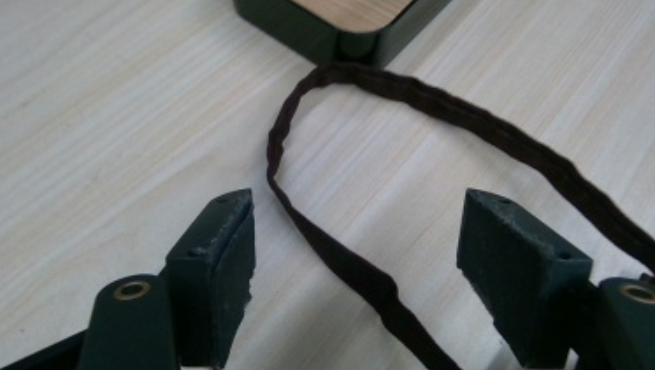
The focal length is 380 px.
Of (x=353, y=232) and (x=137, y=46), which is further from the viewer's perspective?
(x=137, y=46)

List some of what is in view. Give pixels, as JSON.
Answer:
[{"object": "bow tie strap", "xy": [348, 272]}]

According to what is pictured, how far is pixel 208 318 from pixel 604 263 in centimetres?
15.7

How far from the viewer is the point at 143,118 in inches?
6.97

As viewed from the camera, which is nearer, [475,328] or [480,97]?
[475,328]

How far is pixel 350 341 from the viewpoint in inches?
5.38

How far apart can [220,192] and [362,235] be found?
6.3cm

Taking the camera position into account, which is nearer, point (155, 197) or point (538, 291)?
point (538, 291)

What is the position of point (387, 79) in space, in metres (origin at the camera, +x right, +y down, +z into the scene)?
(0.028, -0.049, 0.180)

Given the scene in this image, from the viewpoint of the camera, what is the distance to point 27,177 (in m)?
0.162

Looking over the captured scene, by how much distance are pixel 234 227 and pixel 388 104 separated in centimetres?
12.2

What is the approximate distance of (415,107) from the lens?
182 millimetres

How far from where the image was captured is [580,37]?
0.676ft

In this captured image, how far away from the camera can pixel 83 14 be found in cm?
20.5

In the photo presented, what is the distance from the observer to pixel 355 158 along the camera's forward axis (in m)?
0.170

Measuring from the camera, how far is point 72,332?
0.445 ft

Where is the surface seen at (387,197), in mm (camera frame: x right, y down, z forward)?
(25, 5, 162)

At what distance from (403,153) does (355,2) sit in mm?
88
